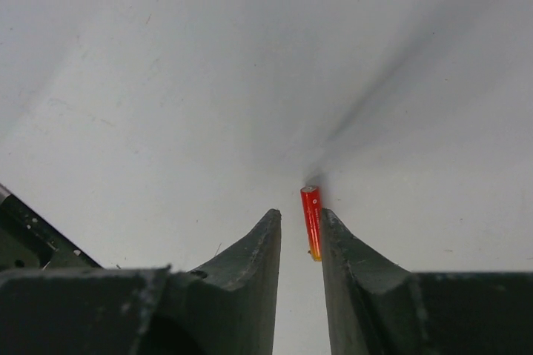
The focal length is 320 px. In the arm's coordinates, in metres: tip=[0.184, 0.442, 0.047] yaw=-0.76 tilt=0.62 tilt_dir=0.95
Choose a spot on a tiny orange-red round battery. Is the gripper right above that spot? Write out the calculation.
Tiny orange-red round battery: pixel (310, 192)
Going straight down, the gripper lands at: (304, 197)
Offset right in the image ≈ 0.003 m
Offset up in the image ≈ 0.003 m
Image right, in the arm's axes = (cos(yaw), sin(yaw)) = (cos(-0.76), sin(-0.76)) = (0.725, -0.689)
Image up, in the arm's axes = (-sin(yaw), cos(yaw)) = (0.689, 0.725)
Move = offset right * image right + offset up * image up = 0.003 * (0.725, -0.689) + 0.003 * (0.689, 0.725) = (0.004, 0.000) m
New position = tip + move = (0.184, 0.442) + (0.004, 0.000) = (0.188, 0.442) m
Length of the move = sqrt(0.004^2 + 0.000^2) = 0.004 m
Lined up (within 0.02 m)? 0.004 < 0.02, so yes
